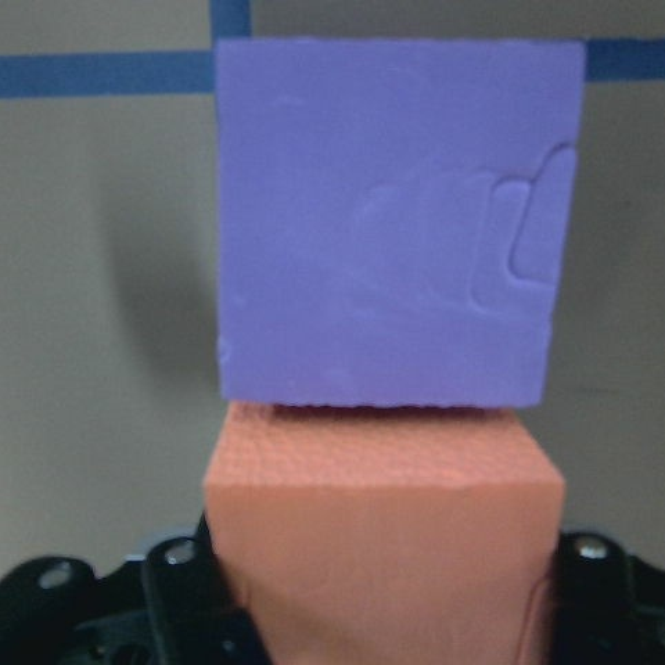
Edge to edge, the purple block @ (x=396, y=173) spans 0.056 meters.
